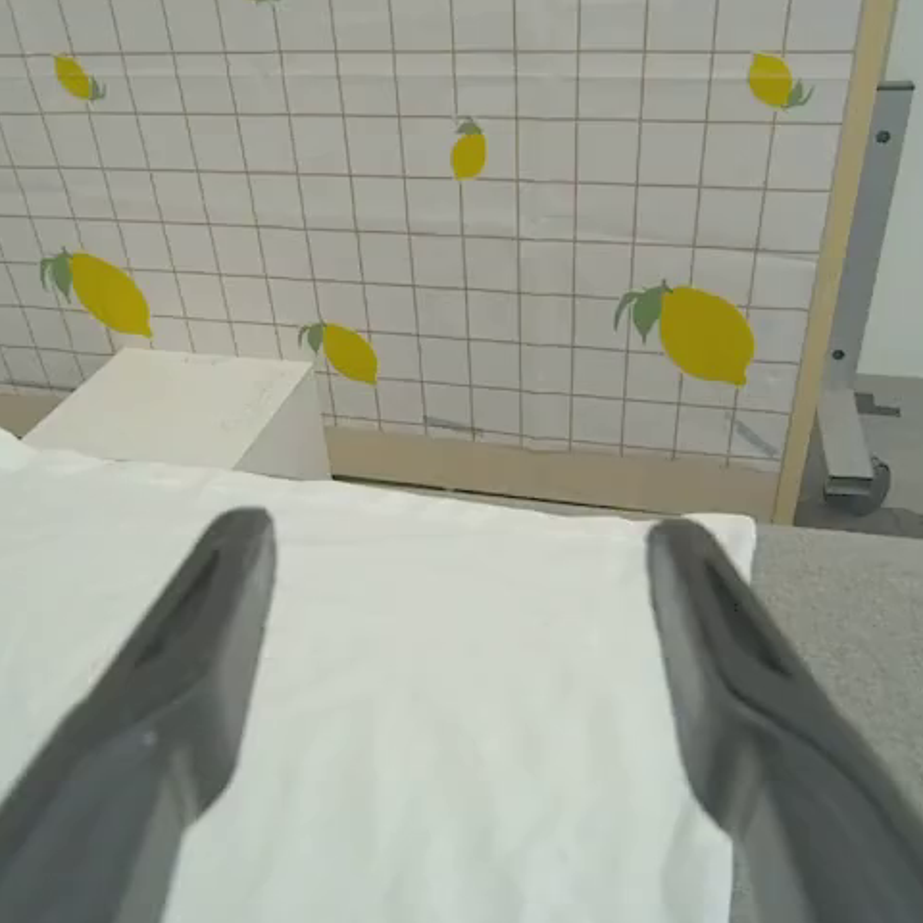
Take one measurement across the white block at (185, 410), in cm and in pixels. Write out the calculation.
True size ≈ 25.1 cm
Edges: (65, 400), (320, 422)
Size in pixels = √((320 − 65)² + (422 − 400)²) = 256 px
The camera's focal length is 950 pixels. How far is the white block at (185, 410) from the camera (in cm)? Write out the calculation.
Distance = focal length × true size ÷ size in pixels = 950 × 25.1 ÷ 256 = 93.1 cm
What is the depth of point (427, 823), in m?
0.25
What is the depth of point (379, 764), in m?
0.27
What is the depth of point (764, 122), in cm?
71.2
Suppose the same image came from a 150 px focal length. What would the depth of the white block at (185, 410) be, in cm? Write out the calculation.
Distance = focal length × true size ÷ size in pixels = 150 × 25.1 ÷ 256 = 14.7 cm
